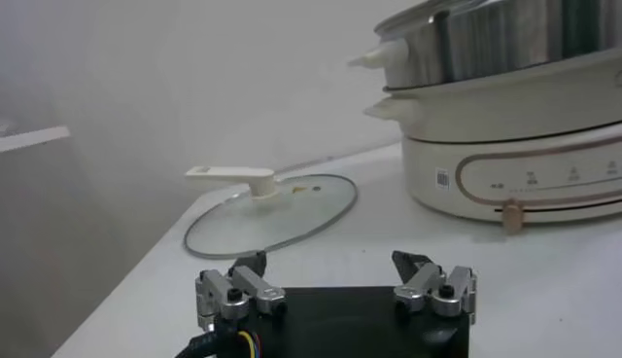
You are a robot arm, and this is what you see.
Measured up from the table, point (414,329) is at 4 in.
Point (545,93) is 5 in above the table.
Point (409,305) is 4 in above the table.
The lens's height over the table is 7 in.
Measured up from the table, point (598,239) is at 0 in.
